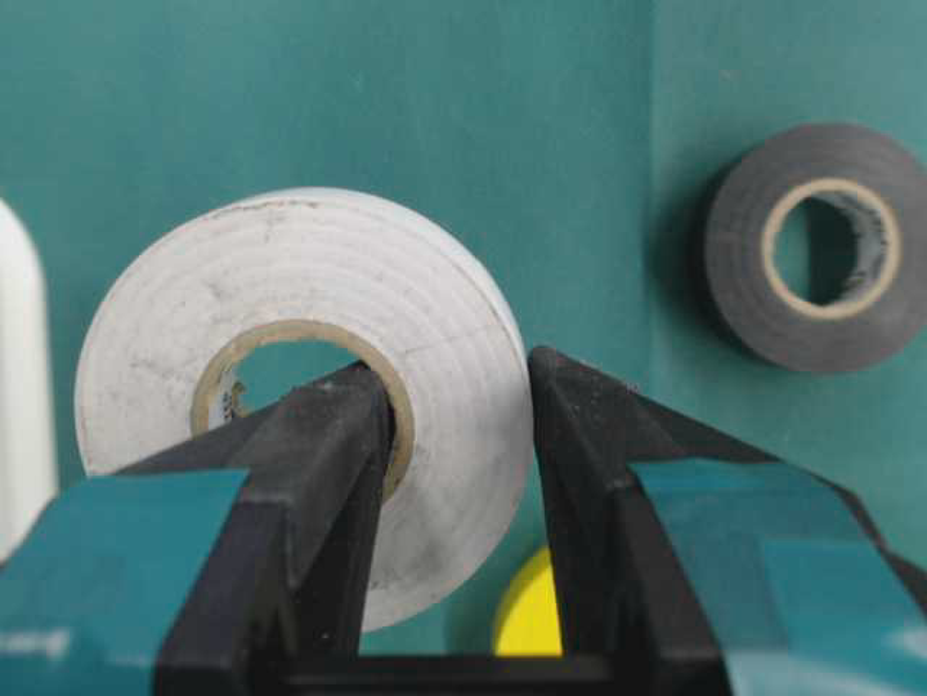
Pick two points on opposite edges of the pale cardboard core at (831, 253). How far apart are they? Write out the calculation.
Real size ≈ 3.7 cm
Edge pixels: (831, 179), (831, 318)
Apparent size = 318 − 179 = 139 px
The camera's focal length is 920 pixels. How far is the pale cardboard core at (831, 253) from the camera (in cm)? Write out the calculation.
Distance = focal length × real size ÷ apparent size = 920 × 3.7 ÷ 139 = 24.5 cm
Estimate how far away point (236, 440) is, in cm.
11.0
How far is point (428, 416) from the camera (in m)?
0.144
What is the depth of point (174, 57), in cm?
26.0
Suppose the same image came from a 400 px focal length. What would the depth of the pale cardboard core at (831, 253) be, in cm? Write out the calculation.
Distance = focal length × real size ÷ apparent size = 400 × 3.7 ÷ 139 = 10.6 cm
